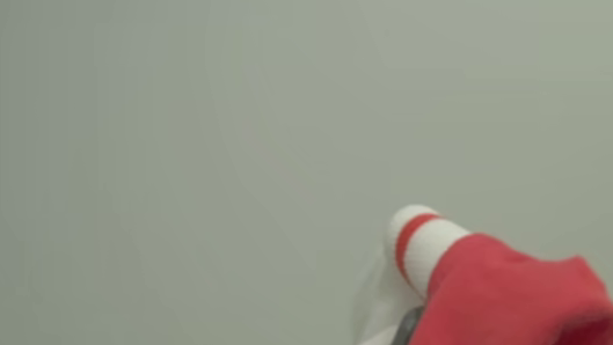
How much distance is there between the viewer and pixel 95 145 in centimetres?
67.5

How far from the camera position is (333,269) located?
2.034ft

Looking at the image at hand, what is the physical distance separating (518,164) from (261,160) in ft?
0.907

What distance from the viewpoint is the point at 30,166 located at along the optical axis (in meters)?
0.681

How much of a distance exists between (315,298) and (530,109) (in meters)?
0.312

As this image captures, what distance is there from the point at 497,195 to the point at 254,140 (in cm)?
26.6

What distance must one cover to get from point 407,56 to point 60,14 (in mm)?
356

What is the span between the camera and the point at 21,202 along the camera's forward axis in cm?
67.6

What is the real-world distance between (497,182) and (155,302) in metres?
0.386

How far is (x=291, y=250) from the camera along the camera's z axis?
2.065 ft

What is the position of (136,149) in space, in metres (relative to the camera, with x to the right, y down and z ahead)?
(-0.171, -0.019, 0.669)

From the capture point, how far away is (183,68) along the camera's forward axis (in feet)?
2.204

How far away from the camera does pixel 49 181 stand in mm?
676

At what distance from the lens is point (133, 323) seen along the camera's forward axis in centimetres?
64.0

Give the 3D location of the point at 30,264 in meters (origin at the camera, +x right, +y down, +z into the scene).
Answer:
(-0.279, 0.099, 0.665)

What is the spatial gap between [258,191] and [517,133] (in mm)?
285

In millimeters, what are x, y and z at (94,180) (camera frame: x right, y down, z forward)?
(-213, 13, 670)

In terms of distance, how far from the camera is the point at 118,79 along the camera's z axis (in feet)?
2.232
